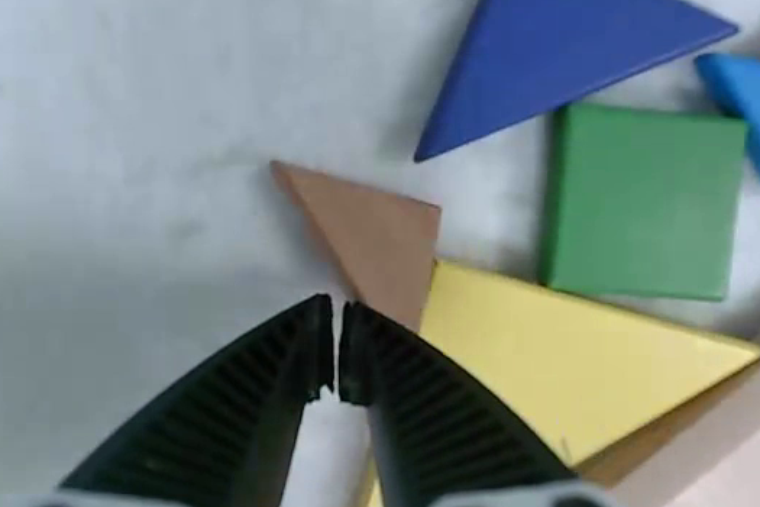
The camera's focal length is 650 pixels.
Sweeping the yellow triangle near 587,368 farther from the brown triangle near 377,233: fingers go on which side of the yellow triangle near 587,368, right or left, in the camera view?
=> left
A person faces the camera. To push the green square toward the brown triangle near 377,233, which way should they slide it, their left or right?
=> right
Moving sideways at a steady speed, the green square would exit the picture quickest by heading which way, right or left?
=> right
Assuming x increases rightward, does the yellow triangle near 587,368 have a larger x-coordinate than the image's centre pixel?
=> yes
